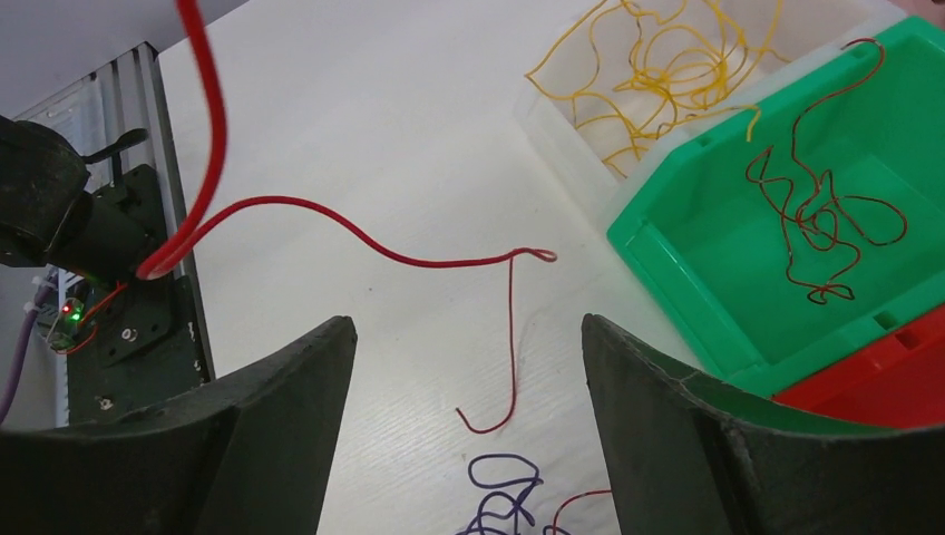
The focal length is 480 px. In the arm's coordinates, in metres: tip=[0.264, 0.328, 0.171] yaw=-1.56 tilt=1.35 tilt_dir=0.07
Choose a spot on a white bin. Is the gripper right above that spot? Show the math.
White bin: pixel (821, 22)
Where the gripper would land: (530, 410)
Gap right in the picture ≈ 0.186 m
Gap up in the picture ≈ 0.195 m
Picture right, in the arm's axes = (cos(yaw), sin(yaw)) = (cos(-1.56), sin(-1.56)) = (0.011, -1.000)
Picture up, in the arm's axes = (-sin(yaw), cos(yaw)) = (1.000, 0.011)
Move = gap right × picture right + gap up × picture up = 0.186 × (0.011, -1.000) + 0.195 × (1.000, 0.011) = (0.197, -0.184) m
New position = tip + move = (0.264, 0.328) + (0.197, -0.184) = (0.461, 0.144) m
Length of the move = √(0.197² + (-0.184)²) = 0.270 m
Lined up (within 0.02 m)? 0.270 ≥ 0.02, so no
